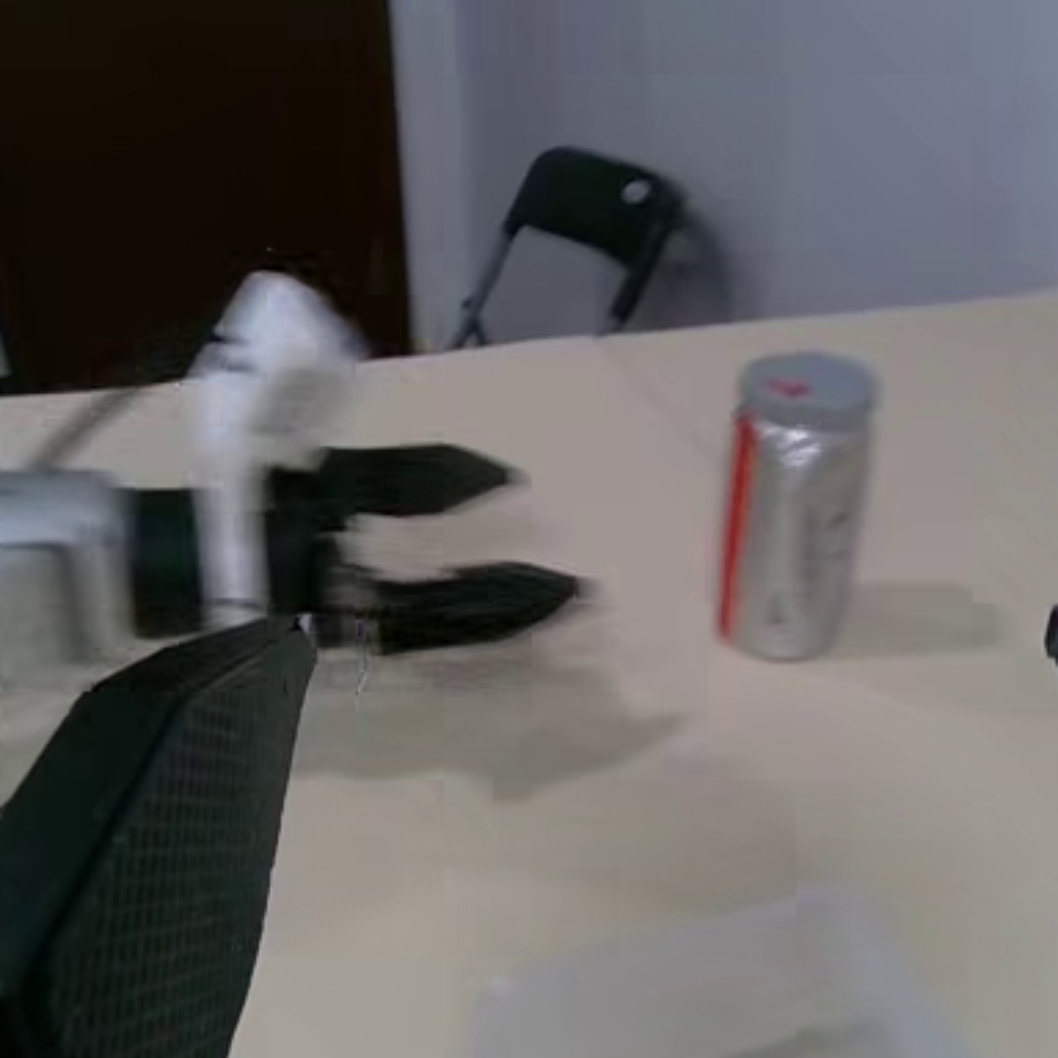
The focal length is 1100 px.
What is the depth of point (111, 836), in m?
0.06
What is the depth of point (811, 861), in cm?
35.0
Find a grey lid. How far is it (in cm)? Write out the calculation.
Pixel: (825, 392)
Opposite edges: (739, 391), (874, 391)
Size in the image = 874 - 739 = 135 px
True size ≈ 5.0 cm
Distance from the camera = focal length · true size / size in the image = 1100 · 5.0 / 135 = 40.7 cm
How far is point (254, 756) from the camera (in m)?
0.09
